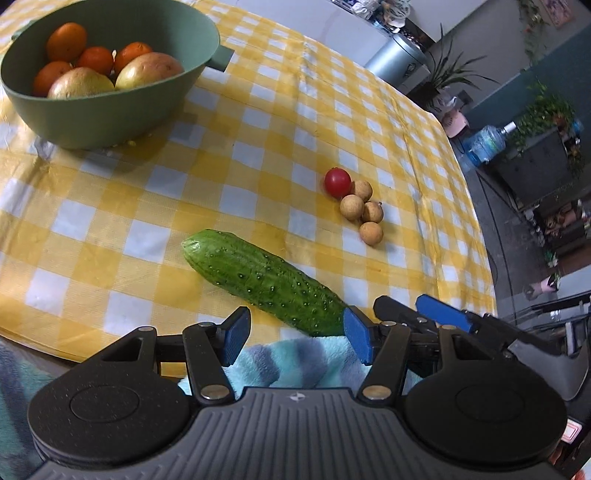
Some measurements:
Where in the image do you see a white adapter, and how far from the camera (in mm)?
no white adapter visible
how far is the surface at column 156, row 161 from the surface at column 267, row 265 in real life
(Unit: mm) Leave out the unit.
131
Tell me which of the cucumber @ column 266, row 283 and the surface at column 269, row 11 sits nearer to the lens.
cucumber @ column 266, row 283
